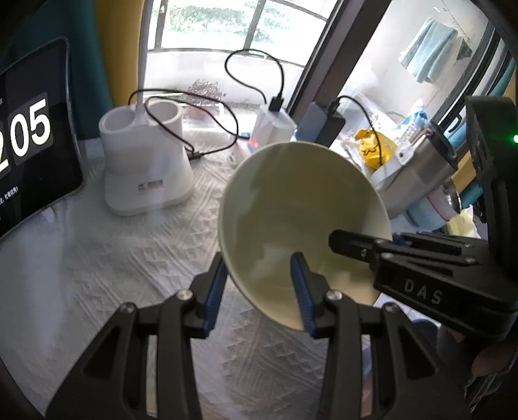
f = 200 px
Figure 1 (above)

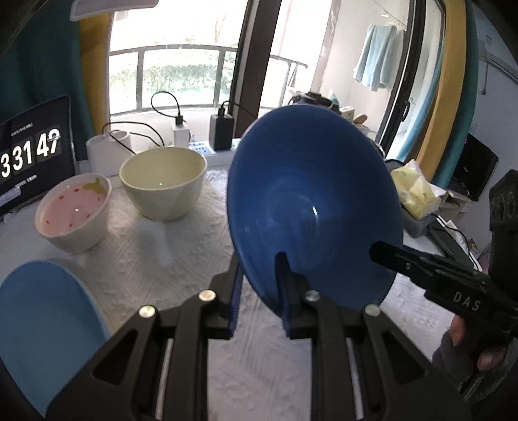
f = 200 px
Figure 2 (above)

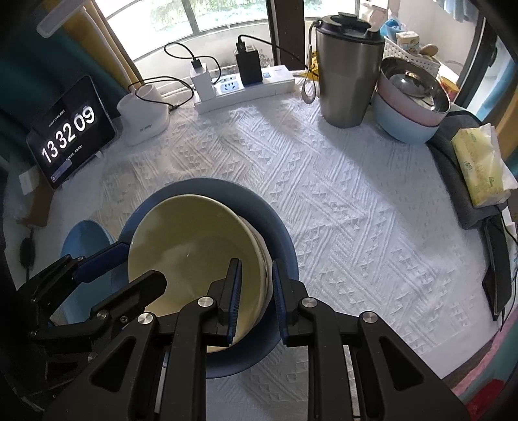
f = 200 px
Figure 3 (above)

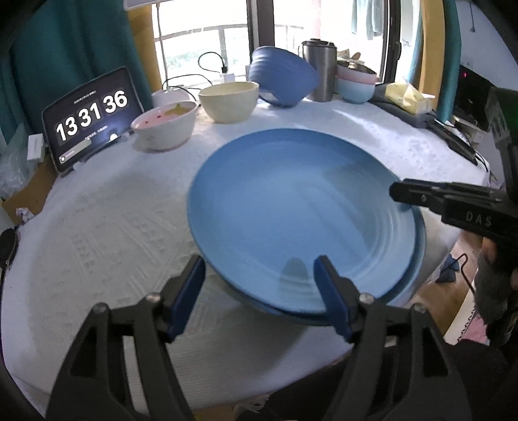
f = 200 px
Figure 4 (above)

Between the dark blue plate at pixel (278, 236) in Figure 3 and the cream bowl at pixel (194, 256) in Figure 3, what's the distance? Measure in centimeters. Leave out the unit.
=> 6.9
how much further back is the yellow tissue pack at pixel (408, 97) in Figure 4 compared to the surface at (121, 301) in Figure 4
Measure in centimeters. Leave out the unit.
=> 21.3
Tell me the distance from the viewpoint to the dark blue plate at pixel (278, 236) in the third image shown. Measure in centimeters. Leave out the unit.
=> 14.2
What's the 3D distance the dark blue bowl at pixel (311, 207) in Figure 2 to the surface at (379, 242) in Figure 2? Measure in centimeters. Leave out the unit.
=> 7.8
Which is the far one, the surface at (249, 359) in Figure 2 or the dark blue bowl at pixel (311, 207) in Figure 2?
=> dark blue bowl at pixel (311, 207) in Figure 2
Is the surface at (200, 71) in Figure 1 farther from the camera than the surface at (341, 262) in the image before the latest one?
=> Yes
